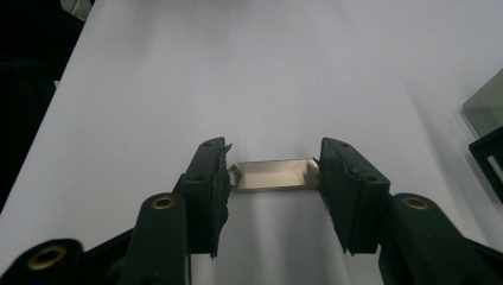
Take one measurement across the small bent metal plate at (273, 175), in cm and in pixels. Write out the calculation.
Actual size ≈ 1.3 cm
Edges: (273, 161), (275, 190)
Size in pixels = √((275 - 273)² + (190 - 161)²) = 29 px
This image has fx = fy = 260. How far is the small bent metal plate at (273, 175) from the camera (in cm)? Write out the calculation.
Depth = focal length · actual size / size in pixels = 260 · 1.3 / 29 = 11.7 cm
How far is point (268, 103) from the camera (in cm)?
13.3
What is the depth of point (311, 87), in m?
0.139
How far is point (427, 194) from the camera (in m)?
0.108
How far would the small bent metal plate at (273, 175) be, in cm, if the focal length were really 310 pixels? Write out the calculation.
Depth = focal length · actual size / size in pixels = 310 · 1.3 / 29 = 13.9 cm
